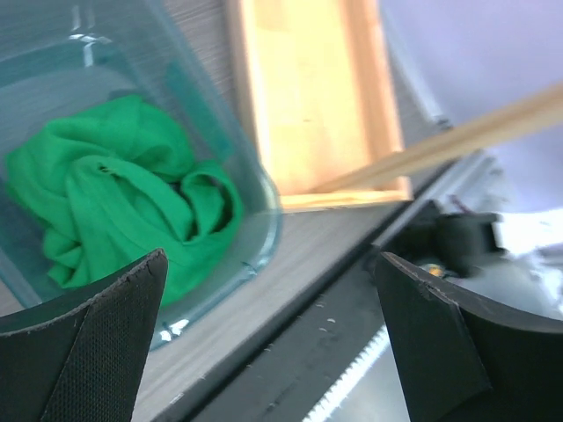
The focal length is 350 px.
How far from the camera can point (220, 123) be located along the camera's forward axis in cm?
37.9

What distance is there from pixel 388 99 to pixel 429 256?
24.4cm

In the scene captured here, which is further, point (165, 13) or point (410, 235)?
point (410, 235)

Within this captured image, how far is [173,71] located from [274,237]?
0.217 meters

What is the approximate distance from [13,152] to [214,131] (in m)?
0.191

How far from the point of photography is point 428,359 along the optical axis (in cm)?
10.1

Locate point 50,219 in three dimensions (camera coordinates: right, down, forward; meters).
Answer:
(-0.208, 0.006, 0.307)

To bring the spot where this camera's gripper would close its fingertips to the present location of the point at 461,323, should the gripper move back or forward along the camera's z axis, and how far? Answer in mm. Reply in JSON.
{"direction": "back", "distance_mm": 65}

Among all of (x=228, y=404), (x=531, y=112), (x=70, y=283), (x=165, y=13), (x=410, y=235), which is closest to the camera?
(x=531, y=112)

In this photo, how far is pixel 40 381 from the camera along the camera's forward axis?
0.223 ft

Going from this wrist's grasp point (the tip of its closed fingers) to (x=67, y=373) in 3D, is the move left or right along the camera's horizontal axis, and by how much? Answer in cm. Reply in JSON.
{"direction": "left", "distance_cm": 4.5}

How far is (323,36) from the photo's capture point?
55.0 centimetres

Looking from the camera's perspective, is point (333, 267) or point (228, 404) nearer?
point (228, 404)

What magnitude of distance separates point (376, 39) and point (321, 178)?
244mm

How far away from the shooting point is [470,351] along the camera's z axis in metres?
0.080

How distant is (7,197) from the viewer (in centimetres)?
33.5

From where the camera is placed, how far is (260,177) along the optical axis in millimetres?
385

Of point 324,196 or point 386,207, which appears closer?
point 324,196

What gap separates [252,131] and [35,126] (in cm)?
23.6

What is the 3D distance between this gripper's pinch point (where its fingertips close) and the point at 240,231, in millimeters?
265

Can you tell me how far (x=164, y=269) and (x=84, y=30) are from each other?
0.369 meters

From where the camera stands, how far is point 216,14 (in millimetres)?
480

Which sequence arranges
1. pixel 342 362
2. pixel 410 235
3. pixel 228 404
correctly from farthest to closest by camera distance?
pixel 410 235
pixel 342 362
pixel 228 404

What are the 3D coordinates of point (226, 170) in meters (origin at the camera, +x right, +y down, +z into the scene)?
(-0.067, -0.050, 0.414)

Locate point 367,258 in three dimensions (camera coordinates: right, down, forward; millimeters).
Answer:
(129, 70, 525)

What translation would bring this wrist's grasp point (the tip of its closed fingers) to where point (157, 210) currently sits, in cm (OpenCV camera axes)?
(-11.7, -2.0, 18.4)

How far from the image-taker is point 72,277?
32.1 cm
